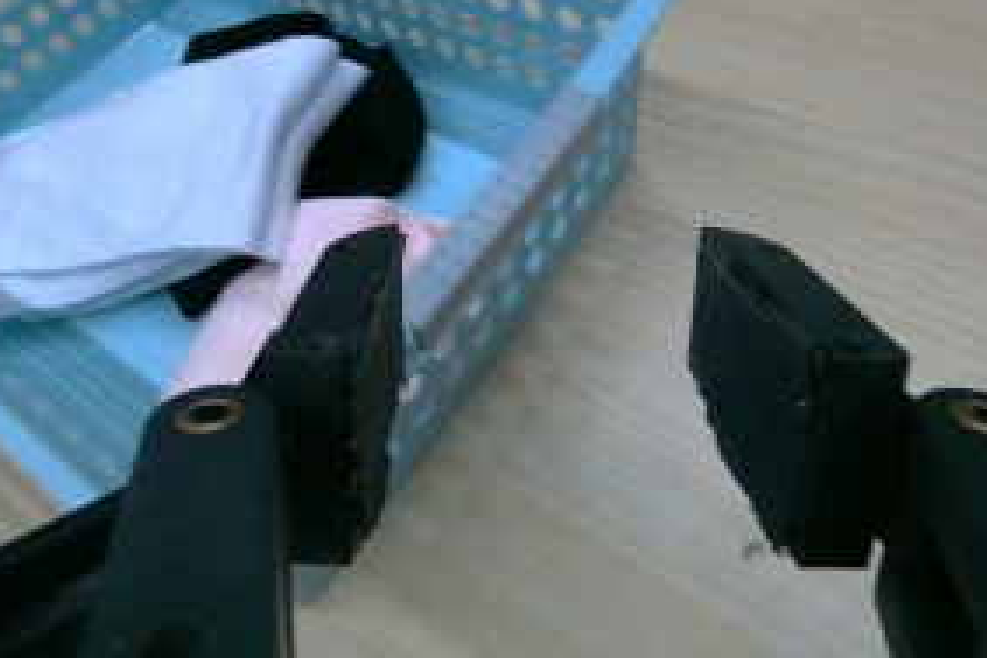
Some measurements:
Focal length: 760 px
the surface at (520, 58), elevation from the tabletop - 31 mm.
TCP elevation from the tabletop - 125 mm.
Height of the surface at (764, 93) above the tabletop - 0 mm.
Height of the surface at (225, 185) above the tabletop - 38 mm.
